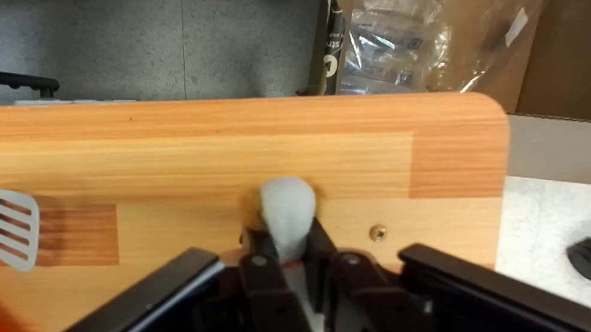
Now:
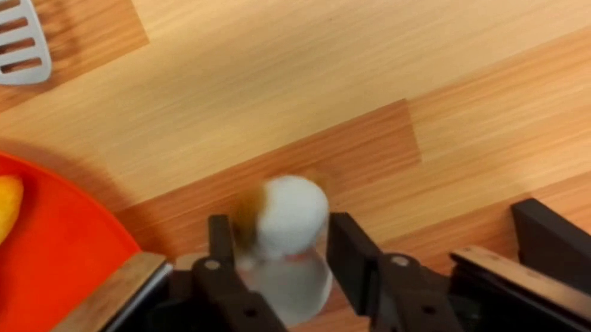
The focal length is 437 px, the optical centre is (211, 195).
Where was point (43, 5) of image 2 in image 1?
[48, 208]
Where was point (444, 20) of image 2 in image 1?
out of view
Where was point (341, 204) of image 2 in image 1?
out of view
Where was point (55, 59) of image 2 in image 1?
[40, 247]
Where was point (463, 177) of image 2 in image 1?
out of view
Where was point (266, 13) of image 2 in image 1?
hidden
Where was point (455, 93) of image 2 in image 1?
out of view
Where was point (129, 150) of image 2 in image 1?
out of view
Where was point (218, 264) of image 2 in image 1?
on the gripper
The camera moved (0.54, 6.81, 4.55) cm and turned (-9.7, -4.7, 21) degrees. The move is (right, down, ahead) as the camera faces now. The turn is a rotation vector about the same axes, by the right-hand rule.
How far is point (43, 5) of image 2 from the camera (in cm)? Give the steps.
Match in image 1: (48, 208)
Lens distortion: small
Without the rotation = (48, 208) rotated by (9.7, 4.7, -21) degrees = (89, 186)
Disparity in y = 186 - 5 = 181 px
Pixels from centre = 186 - 195 = -9 px
Depth = (focal length · move down - pixels from centre · move ahead) / disparity = (437 · 6.81 - (-9) · 4.55) / 181 = (2975.97 - (-40.95)) / 181 = 3016.92 / 181 = 16.7 cm
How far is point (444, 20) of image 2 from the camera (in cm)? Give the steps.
Match in image 1: out of view, so can't triangulate
Estimated depth ≈ 16.4 cm
